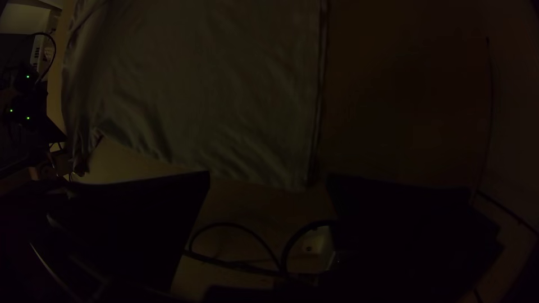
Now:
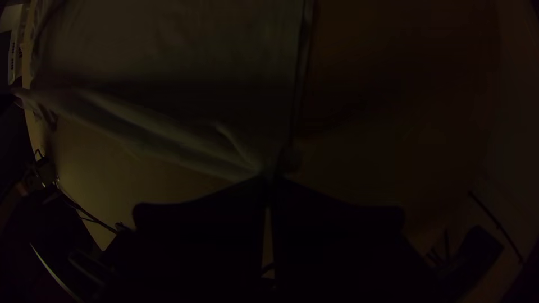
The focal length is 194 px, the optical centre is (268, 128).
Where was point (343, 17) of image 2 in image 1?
[348, 7]
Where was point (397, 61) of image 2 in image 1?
[392, 36]
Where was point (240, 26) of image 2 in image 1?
[277, 15]
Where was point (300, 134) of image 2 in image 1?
[326, 92]
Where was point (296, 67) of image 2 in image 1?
[319, 41]
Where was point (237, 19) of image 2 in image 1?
[275, 10]
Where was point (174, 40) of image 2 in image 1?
[225, 24]
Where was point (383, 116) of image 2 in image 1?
[389, 77]
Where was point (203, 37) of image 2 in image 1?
[249, 22]
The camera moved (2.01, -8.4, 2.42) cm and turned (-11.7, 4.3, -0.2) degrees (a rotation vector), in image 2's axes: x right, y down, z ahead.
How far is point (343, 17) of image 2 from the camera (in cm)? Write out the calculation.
In image 1: (348, 7)
Lens distortion: too large to triangulate
Depth by eye ≈ 13.0 cm
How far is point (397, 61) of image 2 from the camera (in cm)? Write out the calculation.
In image 1: (392, 36)
Lens distortion: too large to triangulate
Depth by eye ≈ 13.6 cm
